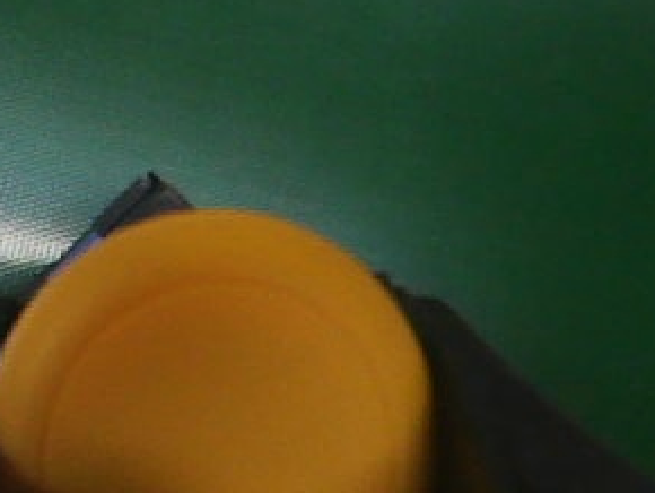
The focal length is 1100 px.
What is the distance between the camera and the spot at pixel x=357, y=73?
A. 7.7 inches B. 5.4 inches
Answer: A
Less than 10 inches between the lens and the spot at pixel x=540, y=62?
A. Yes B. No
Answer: A
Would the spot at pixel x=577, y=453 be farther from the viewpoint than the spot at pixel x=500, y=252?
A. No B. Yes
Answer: A
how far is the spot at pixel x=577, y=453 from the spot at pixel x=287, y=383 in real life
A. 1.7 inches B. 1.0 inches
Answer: B
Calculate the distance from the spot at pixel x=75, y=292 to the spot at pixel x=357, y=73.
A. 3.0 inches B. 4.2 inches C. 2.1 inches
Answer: B
